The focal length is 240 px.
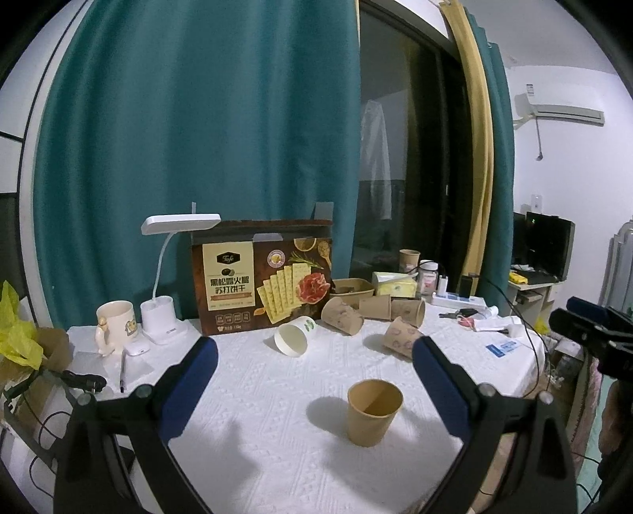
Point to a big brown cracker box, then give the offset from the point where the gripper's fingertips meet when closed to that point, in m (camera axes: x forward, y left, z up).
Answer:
(263, 278), offset (0.458, 0.128, 0.007)

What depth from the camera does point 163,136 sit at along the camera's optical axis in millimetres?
433

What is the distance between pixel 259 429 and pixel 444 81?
1.880 m

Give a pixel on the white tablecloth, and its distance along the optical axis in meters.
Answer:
(277, 435), 0.297 meters

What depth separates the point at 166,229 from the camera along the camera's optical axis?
1.240 feet

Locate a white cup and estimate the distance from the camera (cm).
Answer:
(294, 338), 51.7 cm

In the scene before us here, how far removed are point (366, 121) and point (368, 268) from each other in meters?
0.748

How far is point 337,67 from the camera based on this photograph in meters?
0.466

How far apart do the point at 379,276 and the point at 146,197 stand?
0.728 meters

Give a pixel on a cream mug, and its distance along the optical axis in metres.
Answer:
(114, 324), 0.401 metres

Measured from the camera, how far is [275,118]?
532 mm

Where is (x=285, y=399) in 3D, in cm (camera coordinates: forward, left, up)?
(37.7, 5.2, -23.1)

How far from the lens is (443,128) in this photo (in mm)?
1039

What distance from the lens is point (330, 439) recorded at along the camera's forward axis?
294 mm

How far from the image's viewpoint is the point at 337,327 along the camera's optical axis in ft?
2.032

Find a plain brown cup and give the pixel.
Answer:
(374, 411)

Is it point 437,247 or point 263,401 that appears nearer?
point 263,401

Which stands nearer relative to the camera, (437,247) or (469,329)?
(469,329)

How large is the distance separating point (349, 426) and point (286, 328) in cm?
27.2

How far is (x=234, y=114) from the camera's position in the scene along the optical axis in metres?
0.475

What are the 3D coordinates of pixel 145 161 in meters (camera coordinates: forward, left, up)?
(0.436, 0.410, 0.257)

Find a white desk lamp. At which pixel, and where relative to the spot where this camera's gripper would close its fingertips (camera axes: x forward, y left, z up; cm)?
(160,318), offset (37.6, 38.8, -9.1)

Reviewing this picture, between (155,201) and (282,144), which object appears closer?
(155,201)
